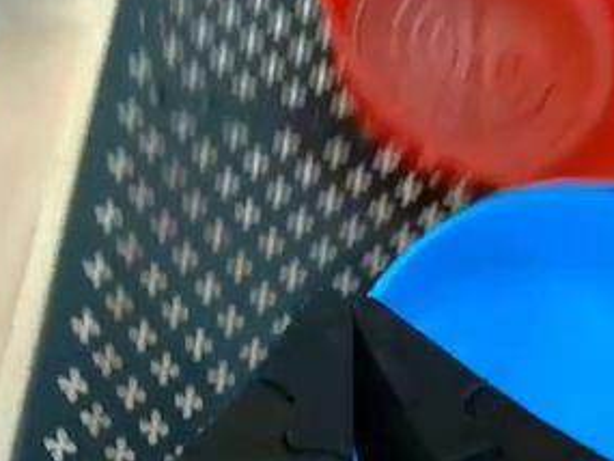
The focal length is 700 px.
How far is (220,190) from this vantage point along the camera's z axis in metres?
0.210

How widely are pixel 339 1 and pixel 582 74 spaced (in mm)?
87

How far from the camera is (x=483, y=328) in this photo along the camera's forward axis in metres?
0.191

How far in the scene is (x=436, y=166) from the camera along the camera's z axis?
0.704 feet

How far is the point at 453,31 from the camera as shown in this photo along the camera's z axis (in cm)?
23.1

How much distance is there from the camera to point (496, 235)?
0.577 ft

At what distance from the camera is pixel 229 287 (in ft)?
0.671

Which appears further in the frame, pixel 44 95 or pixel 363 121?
pixel 44 95

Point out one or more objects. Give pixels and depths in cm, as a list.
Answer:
- blue bowl [610,326]: 19.8 cm

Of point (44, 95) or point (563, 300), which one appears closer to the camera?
point (563, 300)

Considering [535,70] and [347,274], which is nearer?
[347,274]

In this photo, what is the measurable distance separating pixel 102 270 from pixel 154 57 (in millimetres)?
69

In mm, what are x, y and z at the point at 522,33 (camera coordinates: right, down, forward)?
(73, -67, 234)

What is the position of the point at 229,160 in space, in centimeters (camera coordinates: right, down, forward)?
(-2.4, -2.2, 21.3)

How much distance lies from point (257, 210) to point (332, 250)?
2.6 centimetres

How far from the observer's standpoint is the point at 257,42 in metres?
0.222

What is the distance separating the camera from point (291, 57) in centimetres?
22.3

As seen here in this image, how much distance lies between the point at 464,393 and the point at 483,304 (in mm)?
120
